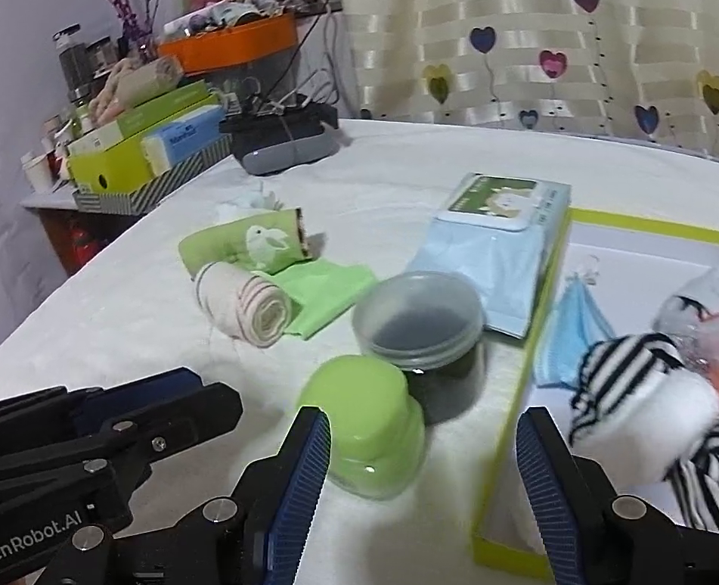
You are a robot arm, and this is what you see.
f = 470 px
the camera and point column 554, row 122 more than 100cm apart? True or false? False
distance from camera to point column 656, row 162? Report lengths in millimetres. Around 465mm
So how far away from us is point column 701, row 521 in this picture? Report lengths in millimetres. Around 147mm
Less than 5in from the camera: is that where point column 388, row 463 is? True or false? False
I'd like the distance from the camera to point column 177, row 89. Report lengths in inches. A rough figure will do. Around 29in
